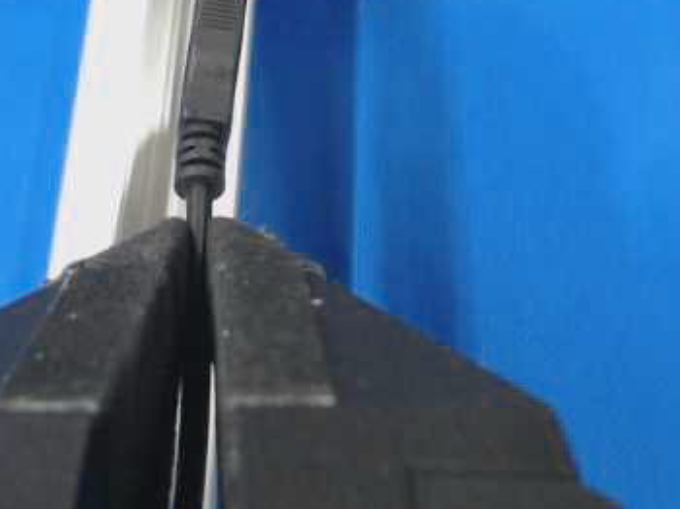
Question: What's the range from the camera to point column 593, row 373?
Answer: 21.0 centimeters

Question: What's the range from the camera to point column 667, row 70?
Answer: 23.8 centimeters

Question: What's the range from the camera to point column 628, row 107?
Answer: 23.4 centimeters

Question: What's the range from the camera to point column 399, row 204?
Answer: 22.2 centimeters

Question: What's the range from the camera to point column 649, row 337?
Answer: 21.3 centimeters

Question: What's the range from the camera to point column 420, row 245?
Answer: 21.9 centimeters

